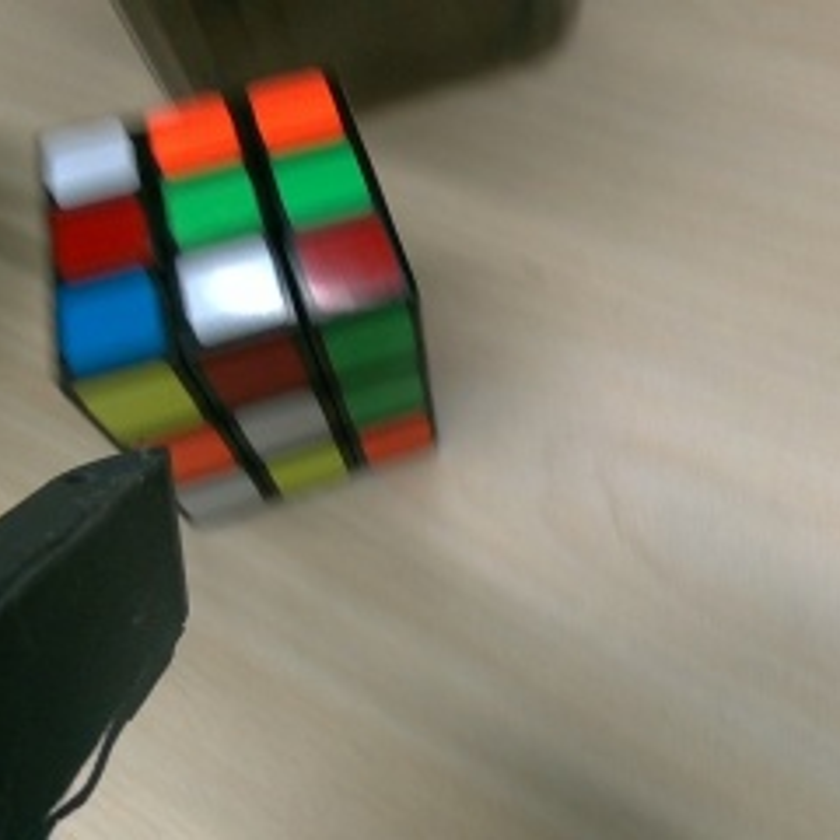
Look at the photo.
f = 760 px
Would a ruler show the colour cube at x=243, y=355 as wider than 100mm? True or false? false
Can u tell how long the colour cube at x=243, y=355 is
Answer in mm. 76mm
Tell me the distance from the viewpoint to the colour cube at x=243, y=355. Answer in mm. 117mm
